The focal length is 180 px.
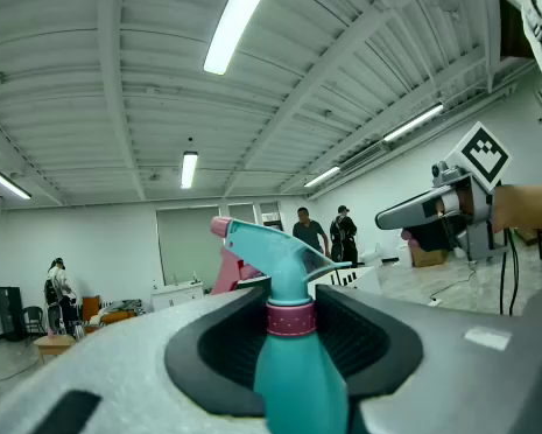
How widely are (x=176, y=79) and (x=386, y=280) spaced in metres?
4.462

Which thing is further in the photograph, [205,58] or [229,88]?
[229,88]

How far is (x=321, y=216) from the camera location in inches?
236.47

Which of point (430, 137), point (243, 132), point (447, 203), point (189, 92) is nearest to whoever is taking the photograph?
point (447, 203)

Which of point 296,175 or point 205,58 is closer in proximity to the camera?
point 205,58

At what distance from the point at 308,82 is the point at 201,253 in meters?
4.135

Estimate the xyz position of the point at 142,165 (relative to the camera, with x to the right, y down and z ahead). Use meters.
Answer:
(-2.189, -0.840, 2.576)

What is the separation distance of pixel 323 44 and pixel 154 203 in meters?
4.470

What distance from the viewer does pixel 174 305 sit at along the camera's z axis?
305.9 cm

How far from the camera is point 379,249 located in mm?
4269

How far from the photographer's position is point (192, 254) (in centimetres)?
411.6

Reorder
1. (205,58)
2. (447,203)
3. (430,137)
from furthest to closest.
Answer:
(430,137) → (205,58) → (447,203)

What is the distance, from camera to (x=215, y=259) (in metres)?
4.349

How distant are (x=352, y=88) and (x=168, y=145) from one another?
2769mm

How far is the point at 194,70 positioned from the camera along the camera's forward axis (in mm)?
1330

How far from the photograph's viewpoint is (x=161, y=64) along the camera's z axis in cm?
115.6

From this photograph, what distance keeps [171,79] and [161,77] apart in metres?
0.108

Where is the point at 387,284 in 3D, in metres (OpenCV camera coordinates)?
(2.139, 1.291, 2.799)

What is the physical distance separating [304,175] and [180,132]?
3052 mm

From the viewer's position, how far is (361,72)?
5.300 ft

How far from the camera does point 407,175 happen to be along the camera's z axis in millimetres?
3495

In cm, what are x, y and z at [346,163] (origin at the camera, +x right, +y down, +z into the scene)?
(185.5, -129.5, 395.3)
